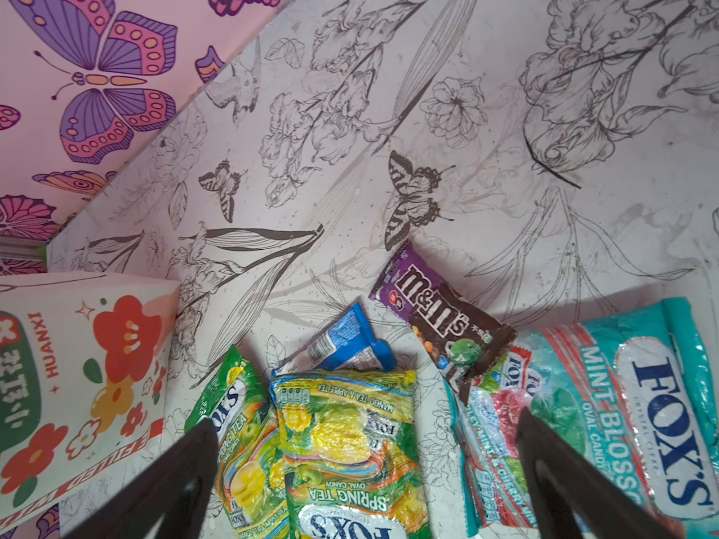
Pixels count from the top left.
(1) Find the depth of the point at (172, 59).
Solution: 17.0 in.
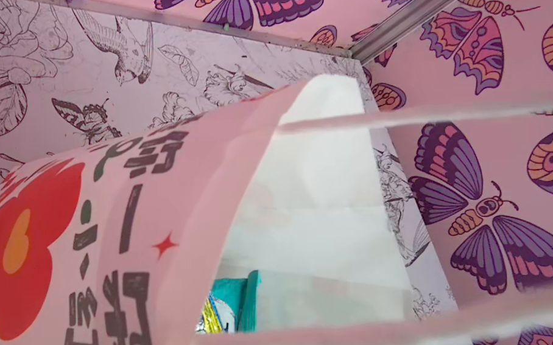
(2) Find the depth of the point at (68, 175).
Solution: 5.8 in.
